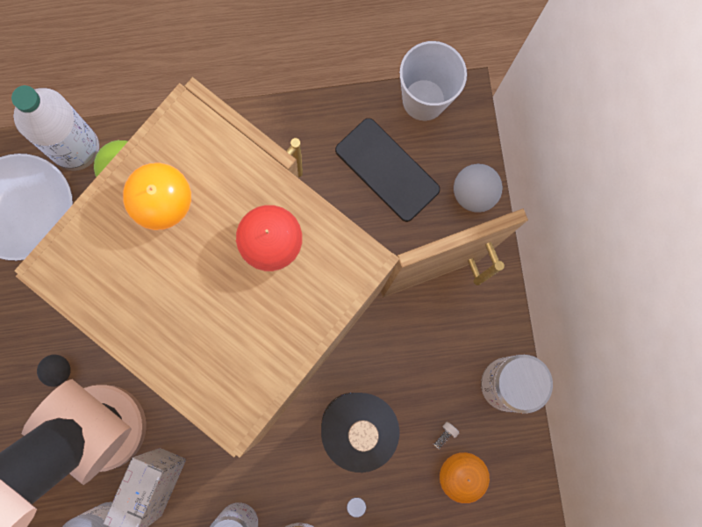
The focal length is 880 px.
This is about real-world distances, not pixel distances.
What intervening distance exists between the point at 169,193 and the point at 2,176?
18.50 inches

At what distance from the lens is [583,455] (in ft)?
4.030

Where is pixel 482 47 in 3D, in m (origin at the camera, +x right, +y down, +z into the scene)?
(0.321, -0.527, 2.141)

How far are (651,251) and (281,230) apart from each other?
37.5 cm

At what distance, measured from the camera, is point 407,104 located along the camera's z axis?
4.016 feet

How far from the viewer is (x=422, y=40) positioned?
7.018 ft

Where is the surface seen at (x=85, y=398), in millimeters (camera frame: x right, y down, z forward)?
(-319, 162, 1052)

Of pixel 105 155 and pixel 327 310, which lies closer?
pixel 327 310

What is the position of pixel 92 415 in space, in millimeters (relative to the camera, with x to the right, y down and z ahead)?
(-306, 181, 1039)

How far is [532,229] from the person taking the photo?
1337mm

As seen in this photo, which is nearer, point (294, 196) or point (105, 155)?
point (294, 196)

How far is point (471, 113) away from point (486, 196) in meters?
0.150

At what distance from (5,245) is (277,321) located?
506 mm

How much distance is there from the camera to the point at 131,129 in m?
1.259

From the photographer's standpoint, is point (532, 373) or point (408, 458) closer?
point (532, 373)

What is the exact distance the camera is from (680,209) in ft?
2.652

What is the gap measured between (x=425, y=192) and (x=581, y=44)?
0.325 m

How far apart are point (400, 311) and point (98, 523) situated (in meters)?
0.481

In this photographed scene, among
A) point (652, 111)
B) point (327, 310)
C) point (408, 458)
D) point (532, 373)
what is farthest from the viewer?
point (408, 458)

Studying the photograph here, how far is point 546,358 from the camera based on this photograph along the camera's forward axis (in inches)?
53.41

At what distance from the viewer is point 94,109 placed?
2.088 meters

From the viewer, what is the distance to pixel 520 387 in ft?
3.653

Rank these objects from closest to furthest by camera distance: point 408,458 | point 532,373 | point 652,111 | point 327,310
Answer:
point 652,111
point 327,310
point 532,373
point 408,458
